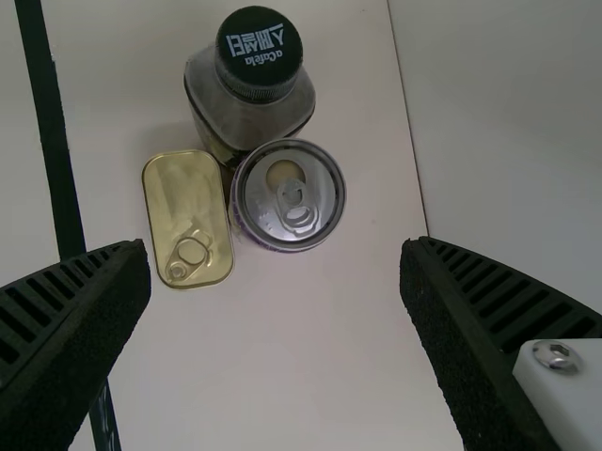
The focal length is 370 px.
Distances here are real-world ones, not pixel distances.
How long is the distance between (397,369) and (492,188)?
0.19 m

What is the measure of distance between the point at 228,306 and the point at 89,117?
193 millimetres

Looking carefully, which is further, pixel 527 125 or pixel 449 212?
pixel 449 212

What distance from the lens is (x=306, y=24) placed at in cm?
34.1

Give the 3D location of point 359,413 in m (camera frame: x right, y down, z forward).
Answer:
(0.053, 0.173, 0.337)

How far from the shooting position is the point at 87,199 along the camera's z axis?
0.30 meters

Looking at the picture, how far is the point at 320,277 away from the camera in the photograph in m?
0.34

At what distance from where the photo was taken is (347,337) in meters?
0.34

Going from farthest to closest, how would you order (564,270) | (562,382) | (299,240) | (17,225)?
(17,225) → (564,270) → (299,240) → (562,382)

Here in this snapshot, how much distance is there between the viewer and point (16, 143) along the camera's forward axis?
28.8 centimetres

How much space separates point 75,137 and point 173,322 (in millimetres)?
171

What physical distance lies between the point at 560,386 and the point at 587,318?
0.079 ft

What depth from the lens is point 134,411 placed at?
0.976 ft

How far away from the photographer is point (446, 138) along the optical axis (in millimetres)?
313

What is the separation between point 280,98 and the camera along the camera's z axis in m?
0.18

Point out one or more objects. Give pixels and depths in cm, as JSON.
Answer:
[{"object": "can", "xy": [289, 194], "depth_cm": 17.9}]

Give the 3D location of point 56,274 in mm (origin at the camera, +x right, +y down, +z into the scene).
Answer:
(-59, 12, 88)

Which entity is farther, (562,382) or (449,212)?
(449,212)
